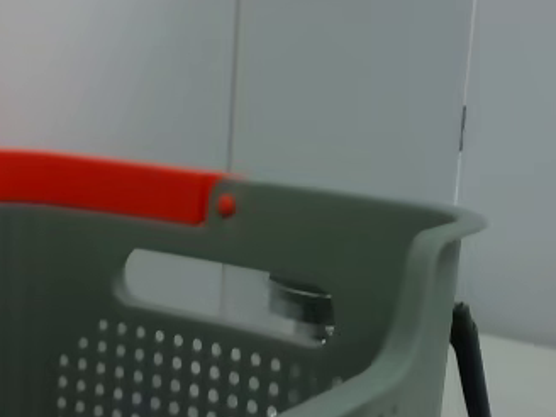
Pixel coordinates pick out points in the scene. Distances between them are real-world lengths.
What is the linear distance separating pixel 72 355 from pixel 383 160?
1.382ft

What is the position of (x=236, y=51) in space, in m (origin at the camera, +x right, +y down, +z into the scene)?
(-0.026, -0.099, 0.648)

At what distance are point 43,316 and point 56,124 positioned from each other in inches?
4.40

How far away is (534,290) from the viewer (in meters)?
0.948

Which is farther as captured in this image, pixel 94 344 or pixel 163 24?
pixel 163 24

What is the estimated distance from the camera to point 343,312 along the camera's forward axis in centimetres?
39.9

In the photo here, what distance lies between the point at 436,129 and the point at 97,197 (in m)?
0.509

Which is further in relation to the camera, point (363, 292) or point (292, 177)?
point (292, 177)

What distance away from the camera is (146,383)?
45.5 cm

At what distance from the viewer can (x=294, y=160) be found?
720mm

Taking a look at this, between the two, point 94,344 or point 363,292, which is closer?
point 363,292

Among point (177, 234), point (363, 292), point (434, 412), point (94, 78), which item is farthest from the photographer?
point (94, 78)

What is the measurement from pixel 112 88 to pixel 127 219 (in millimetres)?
133

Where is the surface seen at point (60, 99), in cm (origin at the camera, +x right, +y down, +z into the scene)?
(-11.3, -5.7, 53.4)

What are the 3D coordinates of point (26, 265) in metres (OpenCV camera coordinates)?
(-0.116, 0.026, 0.473)

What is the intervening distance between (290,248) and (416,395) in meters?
0.105

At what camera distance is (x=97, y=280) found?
464 mm

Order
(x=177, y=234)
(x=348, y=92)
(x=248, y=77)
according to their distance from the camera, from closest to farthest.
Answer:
(x=177, y=234), (x=248, y=77), (x=348, y=92)

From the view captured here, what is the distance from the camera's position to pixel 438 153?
3.038ft

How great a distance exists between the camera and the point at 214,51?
63.1 cm

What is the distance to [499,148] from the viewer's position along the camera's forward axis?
3.132 ft

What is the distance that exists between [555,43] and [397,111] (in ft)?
0.577

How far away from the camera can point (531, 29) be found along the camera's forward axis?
3.046 ft
